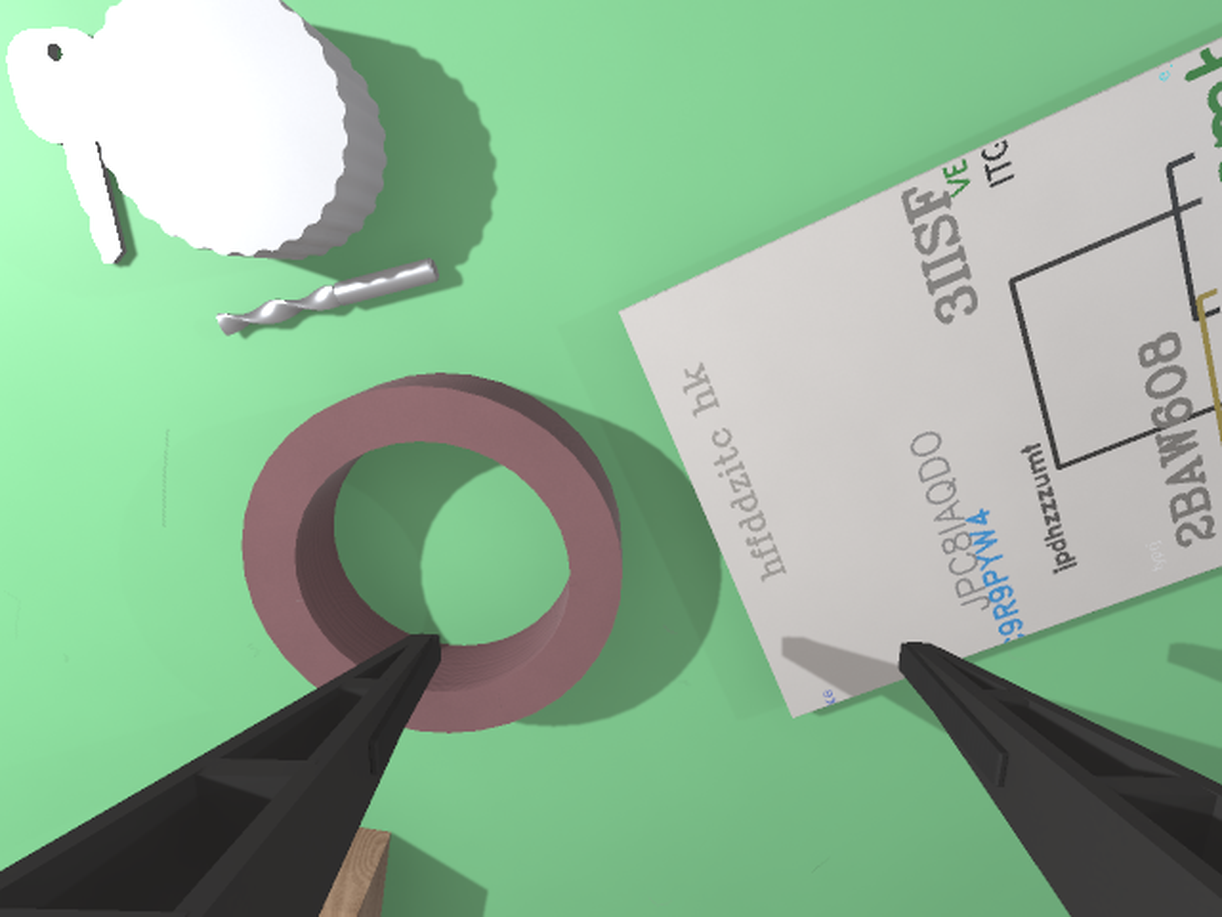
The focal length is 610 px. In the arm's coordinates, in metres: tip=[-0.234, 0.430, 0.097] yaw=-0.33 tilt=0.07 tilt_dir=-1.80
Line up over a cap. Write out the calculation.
Cap: pixel (235, 125)
Where the gripper would land: (648, 511)
Offset right in the picture ≈ -0.096 m
Offset up in the picture ≈ 0.101 m
Picture right, in the arm's axes = (cos(yaw), sin(yaw)) = (cos(-0.33), sin(-0.33)) = (0.946, -0.324)
Picture up, in the arm's axes = (-sin(yaw), cos(yaw)) = (0.324, 0.946)
Move = offset right * picture right + offset up * picture up = -0.096 * (0.946, -0.324) + 0.101 * (0.324, 0.946) = (-0.058, 0.127) m
New position = tip + move = (-0.234, 0.430) + (-0.058, 0.127) = (-0.292, 0.557) m
Length of the move = sqrt((-0.058)^2 + 0.127^2) = 0.140 m
Lined up before moving (within 0.02 m)? 0.140 >= 0.02, so no
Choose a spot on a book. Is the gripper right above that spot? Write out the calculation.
Book: pixel (965, 390)
Where the gripper would land: (648, 511)
Offset right in the picture ≈ 0.086 m
Offset up in the picture ≈ 0.040 m
Picture right, in the arm's axes = (cos(yaw), sin(yaw)) = (cos(-0.33), sin(-0.33)) = (0.946, -0.324)
Picture up, in the arm's axes = (-sin(yaw), cos(yaw)) = (0.324, 0.946)
Move = offset right * picture right + offset up * picture up = 0.086 * (0.946, -0.324) + 0.040 * (0.324, 0.946) = (0.094, 0.010) m
New position = tip + move = (-0.234, 0.430) + (0.094, 0.010) = (-0.140, 0.440) m
Length of the move = sqrt(0.094^2 + 0.010^2) = 0.095 m
Lined up (within 0.02 m)? 0.095 >= 0.02, so no
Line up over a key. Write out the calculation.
Key: pixel (67, 121)
Where the gripper would land: (648, 511)
Offset right in the picture ≈ -0.152 m
Offset up in the picture ≈ 0.108 m
Picture right, in the arm's axes = (cos(yaw), sin(yaw)) = (cos(-0.33), sin(-0.33)) = (0.946, -0.324)
Picture up, in the arm's axes = (-sin(yaw), cos(yaw)) = (0.324, 0.946)
Move = offset right * picture right + offset up * picture up = -0.152 * (0.946, -0.324) + 0.108 * (0.324, 0.946) = (-0.109, 0.151) m
New position = tip + move = (-0.234, 0.430) + (-0.109, 0.151) = (-0.343, 0.581) m
Length of the move = sqrt((-0.109)^2 + 0.151^2) = 0.186 m
Lined up before moving (within 0.02 m)? 0.186 >= 0.02, so no
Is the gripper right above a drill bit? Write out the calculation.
Drill bit: pixel (337, 295)
Where the gripper would land: (648, 511)
Offset right in the picture ≈ -0.086 m
Offset up in the picture ≈ 0.065 m
Picture right, in the arm's axes = (cos(yaw), sin(yaw)) = (cos(-0.33), sin(-0.33)) = (0.946, -0.324)
Picture up, in the arm's axes = (-sin(yaw), cos(yaw)) = (0.324, 0.946)
Move = offset right * picture right + offset up * picture up = -0.086 * (0.946, -0.324) + 0.065 * (0.324, 0.946) = (-0.060, 0.089) m
New position = tip + move = (-0.234, 0.430) + (-0.060, 0.089) = (-0.294, 0.519) m
Length of the move = sqrt((-0.060)^2 + 0.089^2) = 0.107 m
Lined up (within 0.02 m)? 0.107 >= 0.02, so no
